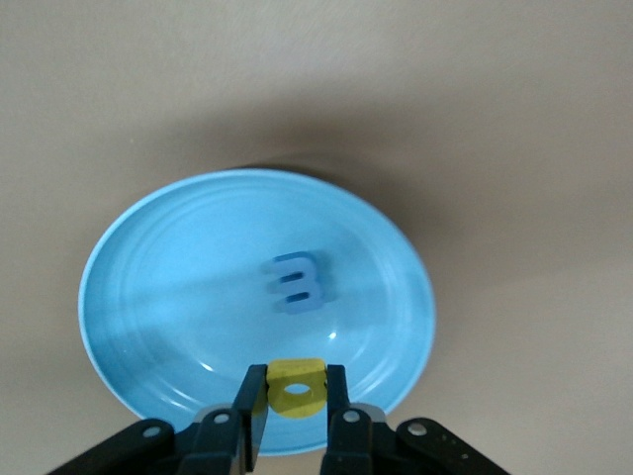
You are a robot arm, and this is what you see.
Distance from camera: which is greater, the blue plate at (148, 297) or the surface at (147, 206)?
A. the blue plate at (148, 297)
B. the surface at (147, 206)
A

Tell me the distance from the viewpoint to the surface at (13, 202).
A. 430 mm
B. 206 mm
B

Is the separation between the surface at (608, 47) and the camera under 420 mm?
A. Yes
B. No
A

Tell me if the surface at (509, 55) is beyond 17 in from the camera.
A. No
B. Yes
A

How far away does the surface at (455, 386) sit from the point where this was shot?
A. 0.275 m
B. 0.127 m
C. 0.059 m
A

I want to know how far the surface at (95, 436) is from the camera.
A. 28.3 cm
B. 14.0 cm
A

